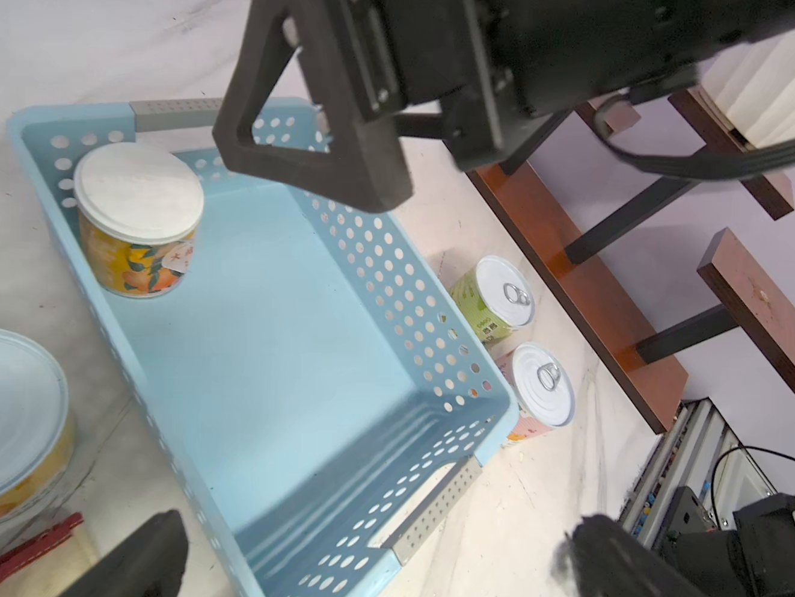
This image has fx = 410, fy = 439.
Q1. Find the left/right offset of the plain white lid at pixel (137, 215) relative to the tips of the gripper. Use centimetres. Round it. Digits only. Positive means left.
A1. +14

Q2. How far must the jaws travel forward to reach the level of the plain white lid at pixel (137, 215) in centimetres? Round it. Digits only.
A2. 17

